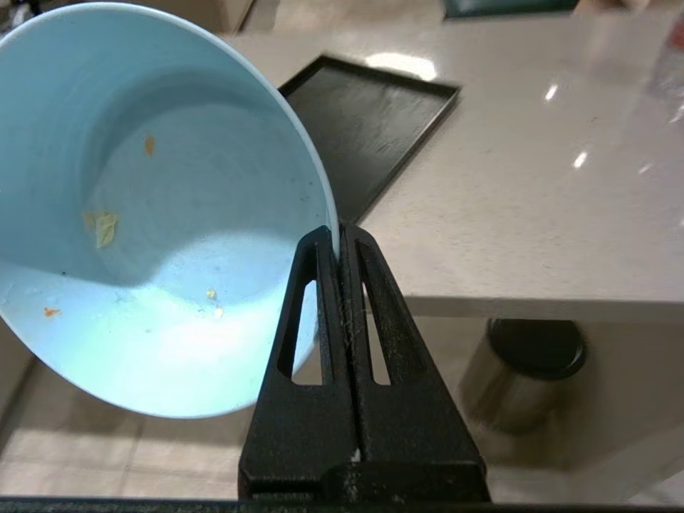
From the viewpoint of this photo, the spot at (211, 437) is 121 cm away.
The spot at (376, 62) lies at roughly 76 cm from the camera.
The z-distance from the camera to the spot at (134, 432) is 122 cm.
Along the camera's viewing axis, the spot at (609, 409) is 99 cm out.
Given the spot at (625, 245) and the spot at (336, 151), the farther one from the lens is the spot at (336, 151).
